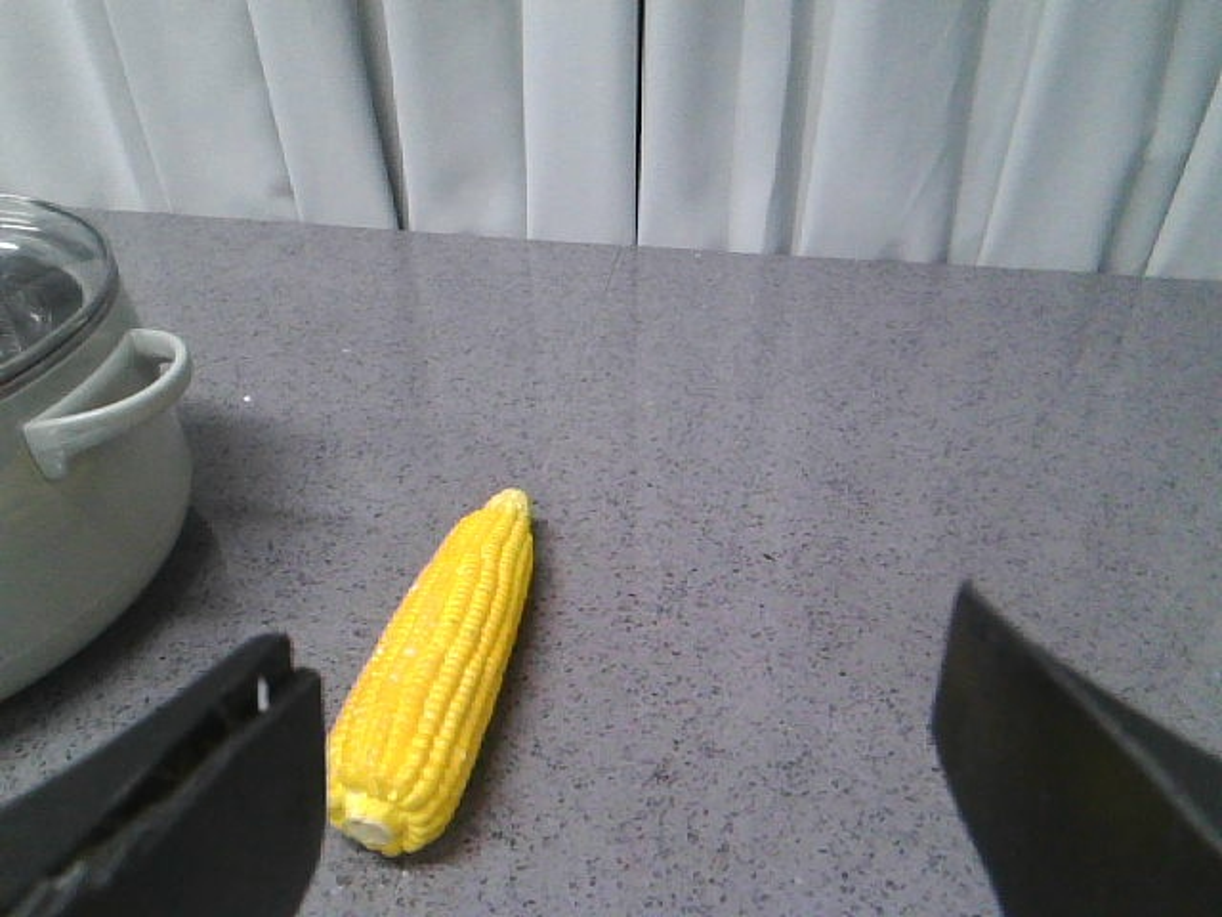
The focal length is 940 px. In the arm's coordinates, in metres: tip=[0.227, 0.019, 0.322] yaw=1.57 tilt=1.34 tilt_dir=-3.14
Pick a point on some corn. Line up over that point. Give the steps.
Corn: pixel (442, 669)
Spot straight below the gripper: below the image
Offset right in the image ~ -0.068 m
Offset up in the image ~ 0.158 m
Image right, in the arm's axes = (cos(yaw), sin(yaw)) = (cos(1.57), sin(1.57)) = (0.001, 1.000)
Image up, in the arm's axes = (-sin(yaw), cos(yaw)) = (-1.000, 0.001)
Move = offset right * image right + offset up * image up = -0.068 * (0.001, 1.000) + 0.158 * (-1.000, 0.001) = (-0.158, -0.068) m
Target = tip + move = (0.227, 0.019) + (-0.158, -0.068) = (0.069, -0.049) m
Distance to move = sqrt((-0.158)**2 + (-0.068)**2) = 0.172 m
Lined up before the move (within 0.02 m)? 0.172 >= 0.02, so no
